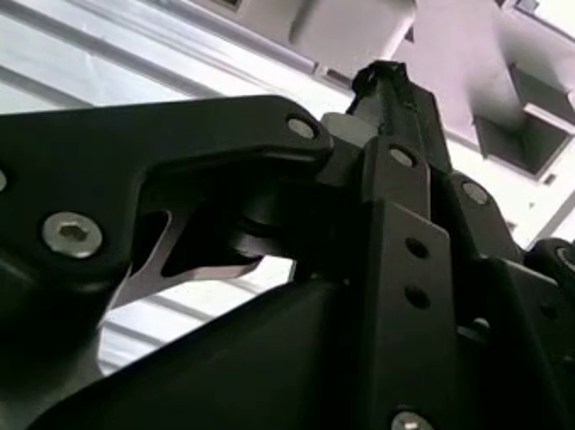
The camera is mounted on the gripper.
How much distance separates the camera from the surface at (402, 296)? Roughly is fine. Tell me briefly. The camera is 85mm from the surface at (402, 296).
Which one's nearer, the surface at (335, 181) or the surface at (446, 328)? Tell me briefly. Closer: the surface at (446, 328)
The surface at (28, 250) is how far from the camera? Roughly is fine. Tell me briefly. Estimated at 74mm.
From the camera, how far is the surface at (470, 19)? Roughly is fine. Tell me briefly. Estimated at 317mm.
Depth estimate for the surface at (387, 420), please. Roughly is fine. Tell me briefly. The surface at (387, 420) sits about 68mm away.
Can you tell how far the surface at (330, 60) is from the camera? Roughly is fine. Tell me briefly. 191mm.
